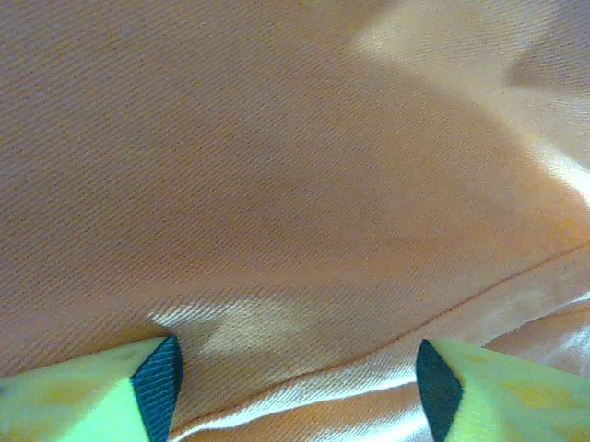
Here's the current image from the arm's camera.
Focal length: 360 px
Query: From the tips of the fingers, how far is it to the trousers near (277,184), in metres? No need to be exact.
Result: approx. 0.05 m
